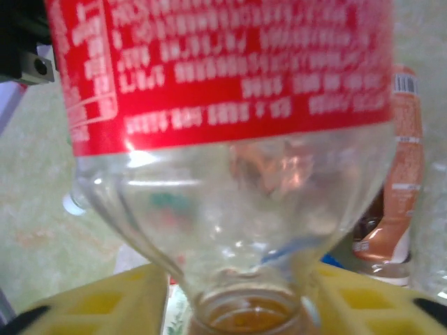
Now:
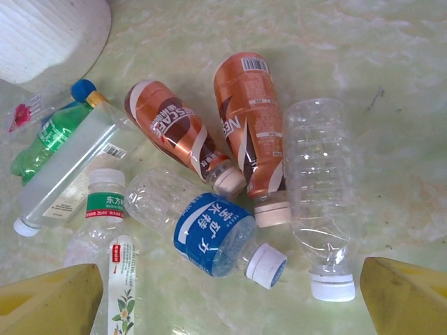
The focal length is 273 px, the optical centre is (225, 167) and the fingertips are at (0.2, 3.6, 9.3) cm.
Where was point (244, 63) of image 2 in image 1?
[394, 82]
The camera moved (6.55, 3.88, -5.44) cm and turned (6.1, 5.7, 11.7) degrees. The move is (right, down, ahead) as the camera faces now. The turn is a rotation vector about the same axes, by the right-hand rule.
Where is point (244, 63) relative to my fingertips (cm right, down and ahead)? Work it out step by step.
Same point in image 1: (394, 82)
Lens distortion: small
Corrected for the turn = (394, 82) rotated by (-6.1, -5.7, -11.7) degrees = (338, 89)
Shift in x = 338 - 244 = 94 px
Pixels from centre = 338 - 225 = 113 px
Depth = (focal length · move right - pixels from centre · move ahead) / shift = (273 · 6.55 - 113 · (-5.44)) / 94 = (1788.15 - (-614.72)) / 94 = 2402.87 / 94 = 25.6 cm
Right of the camera = (x - centre x) · depth / focal length = (244 - 225) · 25.6 / 273 = 1.8 cm
Down from the camera = (y - centre y) · depth / focal length = (63 - 167) · 25.6 / 273 = -9.8 cm
Offset = (right, down, depth) - fingertips = (1.8, -9.8, 25.6) - (0.2, 3.6, 9.3) = (1.6, -13.4, 16.3) cm
Would the fingertips close on that exact spot? no
